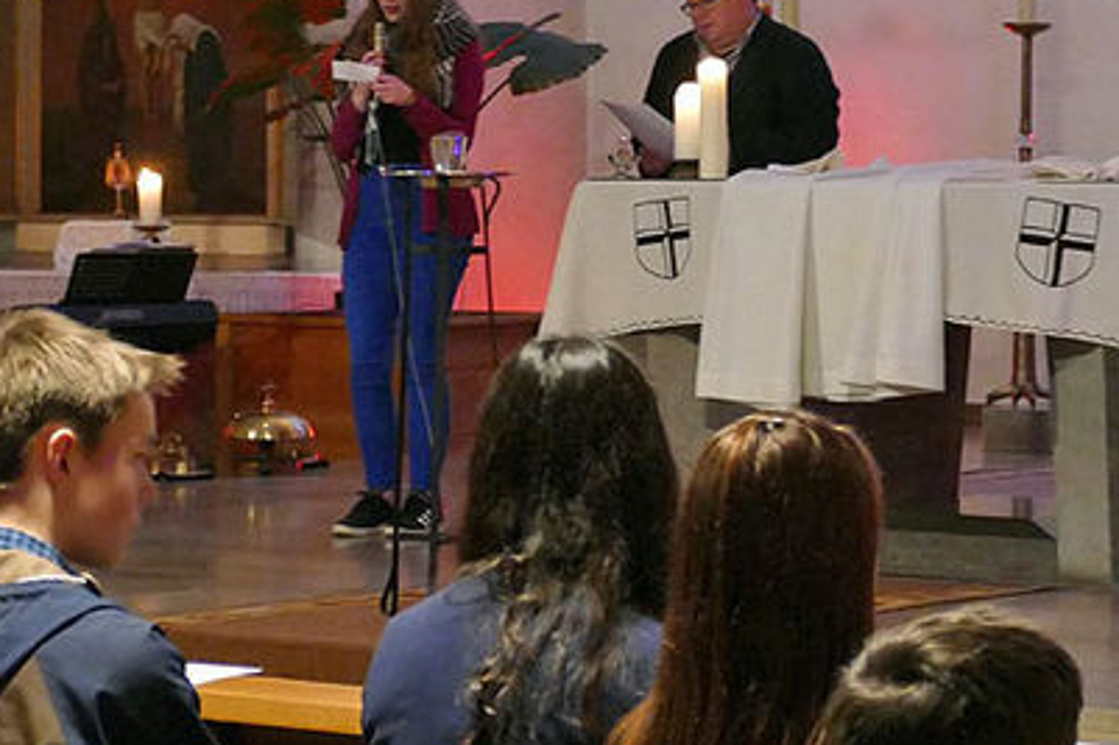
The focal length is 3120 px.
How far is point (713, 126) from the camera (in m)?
7.664
